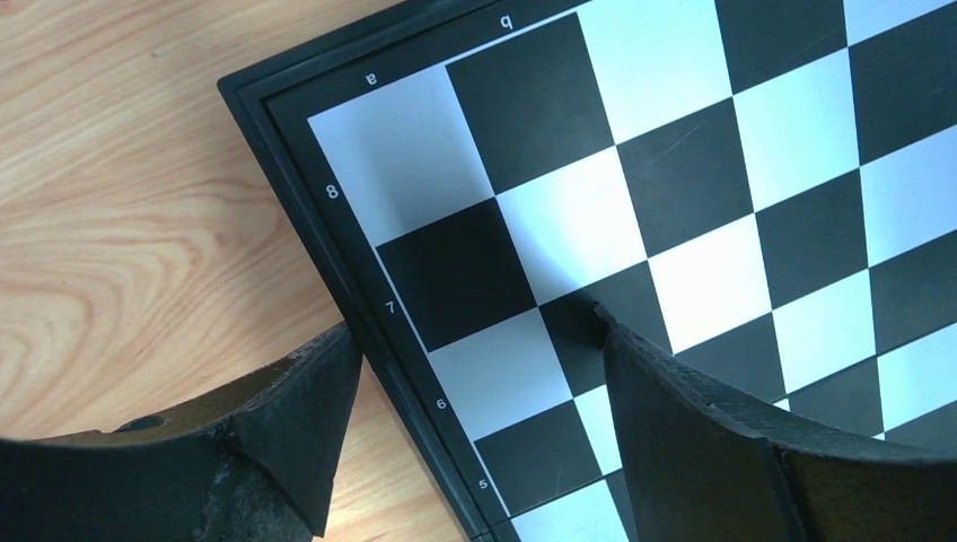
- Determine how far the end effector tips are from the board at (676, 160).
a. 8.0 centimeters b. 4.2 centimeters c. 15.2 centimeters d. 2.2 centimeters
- a.
